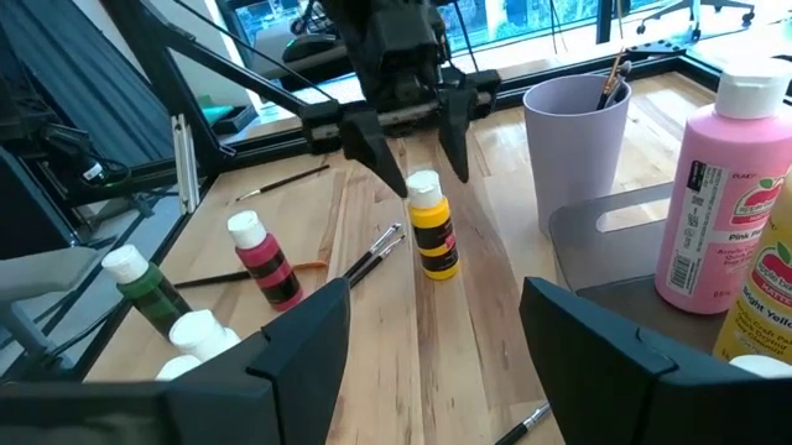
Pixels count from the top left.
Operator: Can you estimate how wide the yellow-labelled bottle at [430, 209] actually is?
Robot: Close to 1.2 inches.
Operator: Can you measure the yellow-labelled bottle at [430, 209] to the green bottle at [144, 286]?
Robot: Roughly 9.8 inches in a straight line.
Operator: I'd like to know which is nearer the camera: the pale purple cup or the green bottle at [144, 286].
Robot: That would be the pale purple cup.
